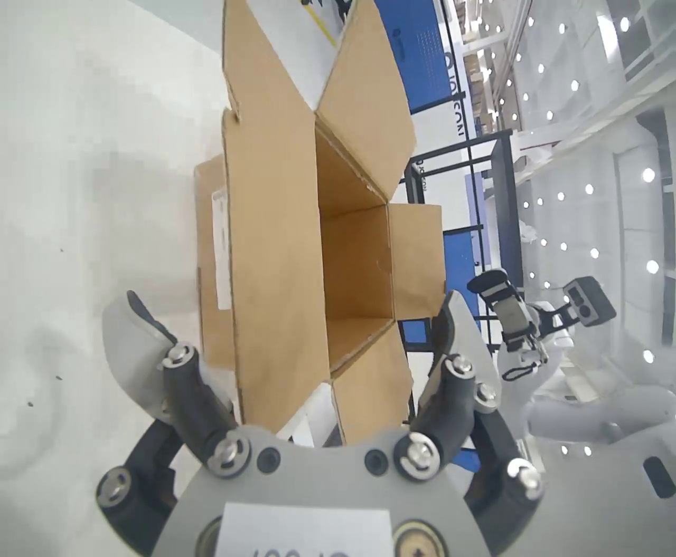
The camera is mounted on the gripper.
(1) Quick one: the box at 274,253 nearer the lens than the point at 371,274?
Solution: yes
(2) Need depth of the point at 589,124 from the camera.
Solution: 3.510 meters
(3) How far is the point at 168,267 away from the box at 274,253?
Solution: 0.171 meters
